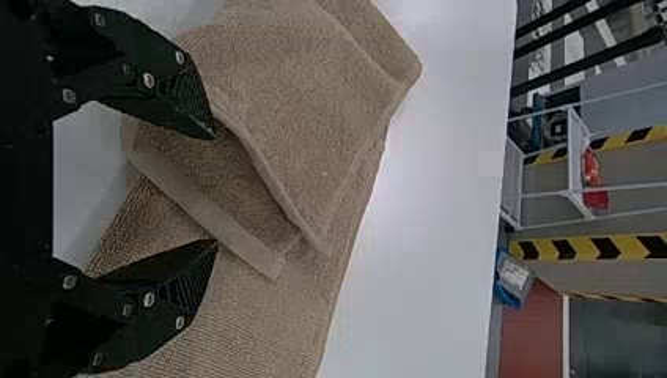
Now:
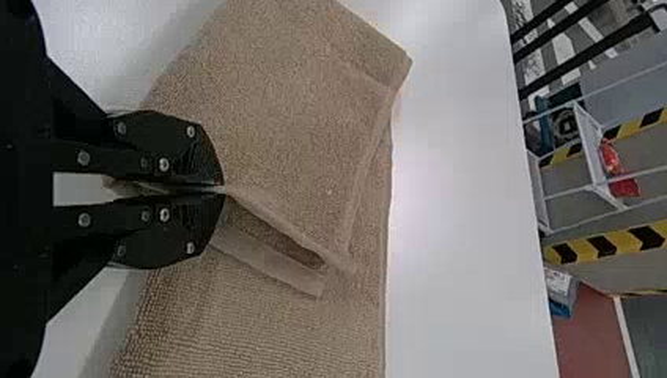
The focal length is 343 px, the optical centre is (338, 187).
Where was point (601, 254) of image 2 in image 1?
[561, 256]
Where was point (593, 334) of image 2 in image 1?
[537, 327]
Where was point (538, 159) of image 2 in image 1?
[524, 156]
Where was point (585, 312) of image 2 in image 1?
[535, 306]
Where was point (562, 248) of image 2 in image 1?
[527, 244]
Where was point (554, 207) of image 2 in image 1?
[528, 205]
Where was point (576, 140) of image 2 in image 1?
[563, 145]
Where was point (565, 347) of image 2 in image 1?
[509, 335]
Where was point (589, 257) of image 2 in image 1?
[549, 257]
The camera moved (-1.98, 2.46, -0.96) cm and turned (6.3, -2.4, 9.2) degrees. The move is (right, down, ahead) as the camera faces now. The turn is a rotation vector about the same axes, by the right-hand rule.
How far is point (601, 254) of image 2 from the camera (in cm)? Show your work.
Match in image 1: (561, 256)
Lens distortion: small
With the camera's turn undone = (561, 256) rotated by (-6.3, 2.4, -9.2) degrees = (599, 259)
Parallax in y = 259 - 254 = 5 px, too small to triangulate
Depth by eye ≈ 184.8 cm
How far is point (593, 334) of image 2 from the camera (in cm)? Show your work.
Match in image 1: (537, 327)
Lens distortion: small
With the camera's turn undone = (537, 327) rotated by (-6.3, 2.4, -9.2) degrees = (592, 339)
Parallax in y = 339 - 334 = 5 px, too small to triangulate
Depth by eye ≈ 205.0 cm
